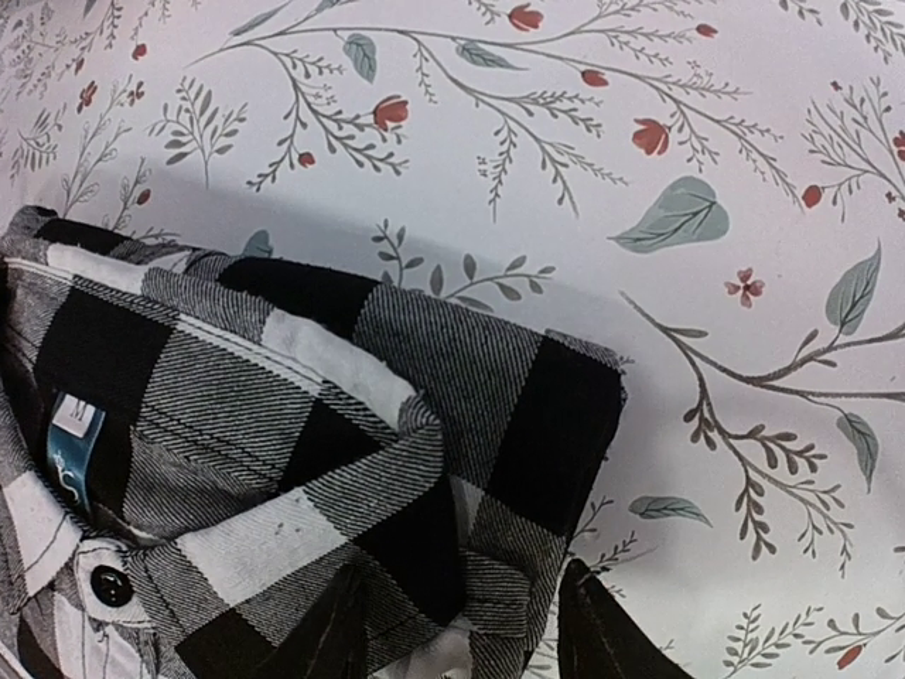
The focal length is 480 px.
**How far laterally do the gripper fingers have to travel to be aligned with the black button? I need it in centimeters. A rough figure will do.**
Roughly 9 centimeters to the left.

**Gripper needs to face the white size tag. What's the shift across and up/down? I need it in centimeters. A rough figure will do.**
10 centimeters to the left and 3 centimeters up in the gripper frame.

**Is the tool tip left of the checked cloth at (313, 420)?**
No

**vertical offset, wrist-cam image, gripper line to the black button
I need it in centimeters. A rough figure will do.**
Just 1 centimeter down.

**What's the approach-axis offset to the checked cloth from the fingertips? I need it in centimeters. A rough figure will do.**
2 centimeters more.

